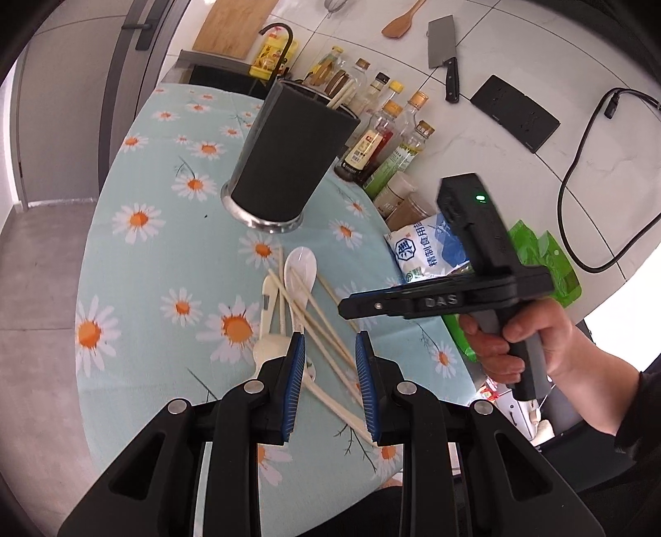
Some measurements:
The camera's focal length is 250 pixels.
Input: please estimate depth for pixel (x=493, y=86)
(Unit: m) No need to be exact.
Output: 0.31 meters
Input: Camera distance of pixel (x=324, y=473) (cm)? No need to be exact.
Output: 17 centimeters
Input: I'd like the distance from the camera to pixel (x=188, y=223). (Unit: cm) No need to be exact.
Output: 24 centimeters
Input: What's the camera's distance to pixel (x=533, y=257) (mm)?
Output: 297 millimeters
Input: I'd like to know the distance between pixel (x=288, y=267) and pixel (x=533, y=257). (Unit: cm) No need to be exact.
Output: 35 centimeters
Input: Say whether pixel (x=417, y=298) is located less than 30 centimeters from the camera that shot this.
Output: yes
